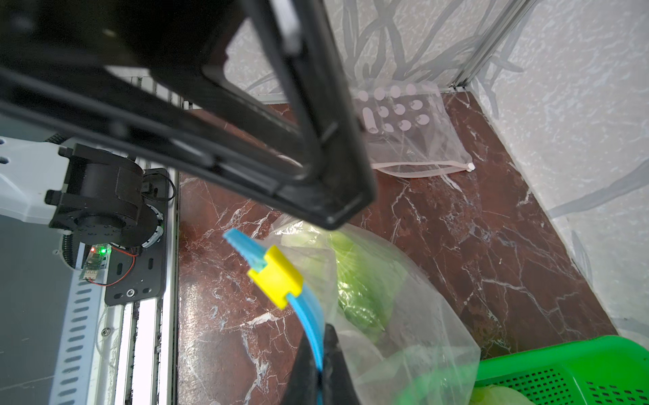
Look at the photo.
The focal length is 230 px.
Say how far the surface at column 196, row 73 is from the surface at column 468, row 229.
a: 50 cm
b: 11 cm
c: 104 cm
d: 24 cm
a: 50 cm
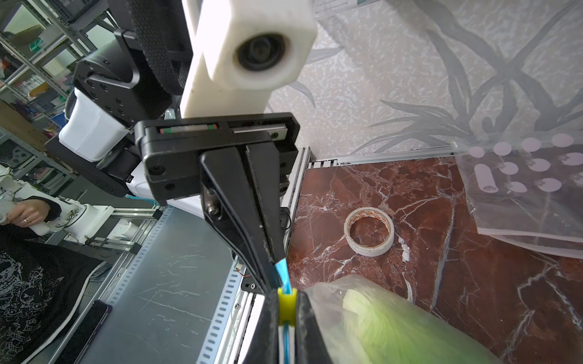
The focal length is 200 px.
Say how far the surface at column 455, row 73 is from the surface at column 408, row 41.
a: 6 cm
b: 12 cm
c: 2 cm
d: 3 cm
b: 12 cm
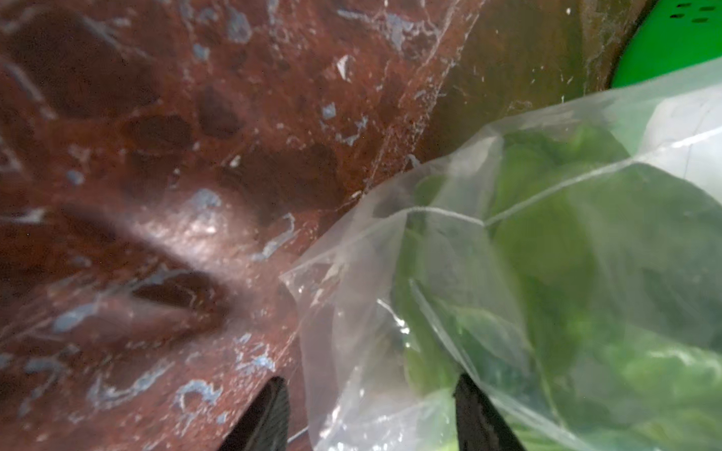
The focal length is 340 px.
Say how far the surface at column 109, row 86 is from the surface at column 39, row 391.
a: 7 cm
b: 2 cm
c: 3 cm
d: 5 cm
a: 7 cm
